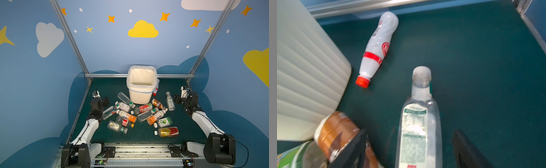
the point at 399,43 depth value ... 0.364m.
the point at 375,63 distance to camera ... 0.313m.
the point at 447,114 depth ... 0.266m.
